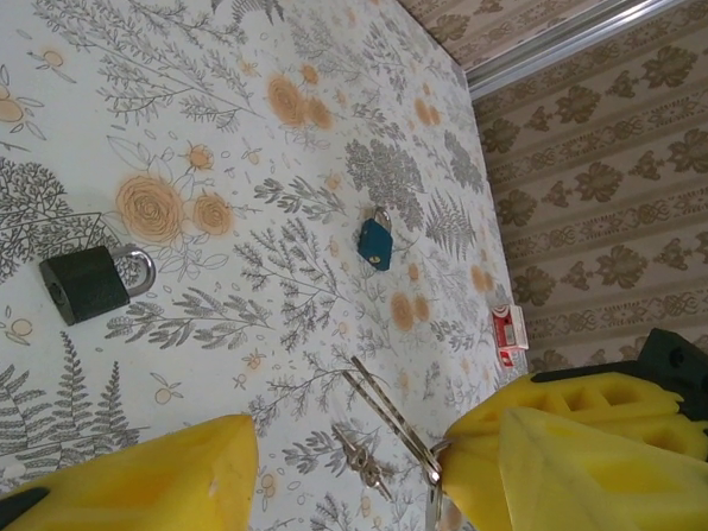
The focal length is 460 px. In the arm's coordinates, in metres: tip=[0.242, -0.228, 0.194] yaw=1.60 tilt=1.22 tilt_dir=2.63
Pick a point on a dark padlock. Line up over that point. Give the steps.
Dark padlock: pixel (93, 282)
Spot straight below the gripper: (22, 471)
Error right in the image ≈ -0.001 m
Error up in the image ≈ 0.080 m
Image right, in the arm's axes = (cos(yaw), sin(yaw)) = (cos(1.60), sin(1.60)) = (-0.029, 1.000)
Image up, in the arm's axes = (-sin(yaw), cos(yaw)) = (-1.000, -0.029)
Move = error right × image right + error up × image up = -0.001 × (-0.029, 1.000) + 0.080 × (-1.000, -0.029) = (-0.080, -0.003) m
Target = tip + move = (0.242, -0.228) + (-0.080, -0.003) = (0.162, -0.231) m
Distance to move = √((-0.080)² + (-0.003)²) = 0.080 m
Lined up before moving (within 0.02 m)? 0.080 ≥ 0.02, so no
